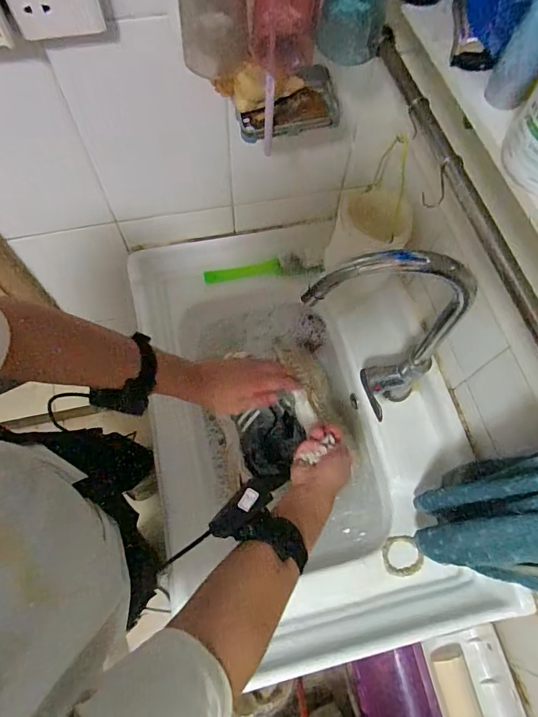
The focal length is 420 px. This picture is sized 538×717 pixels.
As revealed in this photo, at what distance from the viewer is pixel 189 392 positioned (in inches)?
21.23

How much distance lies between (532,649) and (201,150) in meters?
0.84

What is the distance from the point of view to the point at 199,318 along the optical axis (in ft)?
2.66

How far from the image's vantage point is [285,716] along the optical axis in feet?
3.92

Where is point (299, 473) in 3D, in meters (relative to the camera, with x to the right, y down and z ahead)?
(0.039, 0.148, 0.546)

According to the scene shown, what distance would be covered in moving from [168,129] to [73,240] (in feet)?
0.82

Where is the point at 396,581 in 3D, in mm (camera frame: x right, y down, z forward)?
(182, 320, 609)

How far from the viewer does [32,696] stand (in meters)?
0.25

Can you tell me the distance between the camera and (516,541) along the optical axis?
399 millimetres

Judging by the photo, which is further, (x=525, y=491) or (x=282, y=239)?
(x=282, y=239)

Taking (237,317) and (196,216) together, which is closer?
(196,216)

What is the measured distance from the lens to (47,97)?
1.709 ft

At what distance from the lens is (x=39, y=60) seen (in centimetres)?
47.3

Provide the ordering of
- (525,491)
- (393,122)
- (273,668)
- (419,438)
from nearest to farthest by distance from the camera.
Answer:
(525,491)
(273,668)
(393,122)
(419,438)

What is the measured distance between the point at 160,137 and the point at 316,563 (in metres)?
0.68

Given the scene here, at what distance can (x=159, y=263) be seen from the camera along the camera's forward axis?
2.548 feet

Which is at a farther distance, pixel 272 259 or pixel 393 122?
pixel 272 259

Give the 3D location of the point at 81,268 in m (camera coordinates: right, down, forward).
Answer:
(-0.331, -0.159, 0.748)

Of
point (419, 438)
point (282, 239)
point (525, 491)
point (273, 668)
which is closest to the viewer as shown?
point (525, 491)

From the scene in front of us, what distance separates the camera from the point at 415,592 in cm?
59.9

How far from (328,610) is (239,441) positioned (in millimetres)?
268

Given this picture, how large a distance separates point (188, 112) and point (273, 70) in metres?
0.17

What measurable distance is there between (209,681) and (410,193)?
64.6 cm
